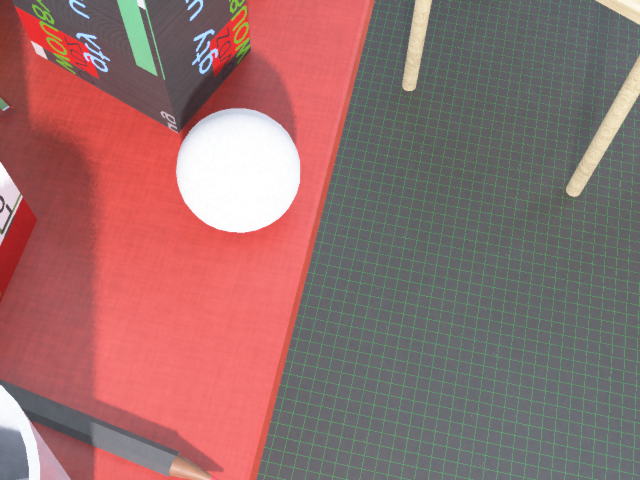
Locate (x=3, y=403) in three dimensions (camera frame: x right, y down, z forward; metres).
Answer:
(-0.092, 0.048, 0.230)

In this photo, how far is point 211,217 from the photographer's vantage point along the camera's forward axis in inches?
13.71

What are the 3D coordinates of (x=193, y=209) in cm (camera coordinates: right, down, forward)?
(-5.7, -1.4, 35.3)

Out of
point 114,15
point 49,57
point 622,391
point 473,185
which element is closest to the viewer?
point 114,15

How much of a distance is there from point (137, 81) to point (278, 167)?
94mm

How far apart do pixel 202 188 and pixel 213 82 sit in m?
0.09

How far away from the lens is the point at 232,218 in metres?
0.35

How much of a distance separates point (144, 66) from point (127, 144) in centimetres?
5.1

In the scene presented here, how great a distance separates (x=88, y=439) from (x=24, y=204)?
11.4 cm

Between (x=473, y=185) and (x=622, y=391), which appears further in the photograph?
(x=473, y=185)

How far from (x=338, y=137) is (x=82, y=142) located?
0.13 m

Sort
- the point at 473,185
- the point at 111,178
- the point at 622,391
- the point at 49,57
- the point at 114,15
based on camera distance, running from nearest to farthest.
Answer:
the point at 114,15 → the point at 111,178 → the point at 49,57 → the point at 622,391 → the point at 473,185

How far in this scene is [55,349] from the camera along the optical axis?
13.90 inches

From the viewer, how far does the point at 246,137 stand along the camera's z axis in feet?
1.11

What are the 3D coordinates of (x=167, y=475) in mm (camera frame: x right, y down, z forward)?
(-62, 96, 323)

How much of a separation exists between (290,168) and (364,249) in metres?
1.07

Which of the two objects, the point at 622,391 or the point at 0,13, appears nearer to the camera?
the point at 0,13

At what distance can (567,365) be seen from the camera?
1.31 metres

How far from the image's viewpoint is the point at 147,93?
1.276 feet

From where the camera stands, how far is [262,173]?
0.34 meters

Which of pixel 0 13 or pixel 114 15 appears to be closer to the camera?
pixel 114 15

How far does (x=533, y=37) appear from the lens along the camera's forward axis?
1636 mm

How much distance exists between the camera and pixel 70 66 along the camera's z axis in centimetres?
41.6
